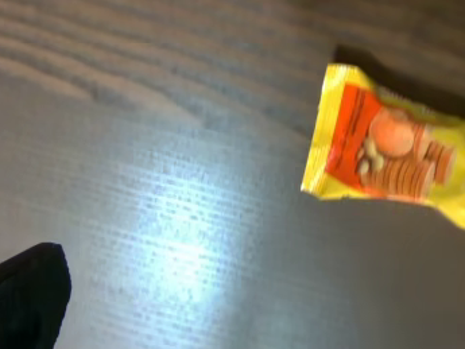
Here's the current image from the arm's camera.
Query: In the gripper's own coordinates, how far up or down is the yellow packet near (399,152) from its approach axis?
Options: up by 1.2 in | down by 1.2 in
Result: down by 1.2 in
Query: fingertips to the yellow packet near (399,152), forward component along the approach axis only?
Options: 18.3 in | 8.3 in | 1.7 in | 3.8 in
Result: 3.8 in
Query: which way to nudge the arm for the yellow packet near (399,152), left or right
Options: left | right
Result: right
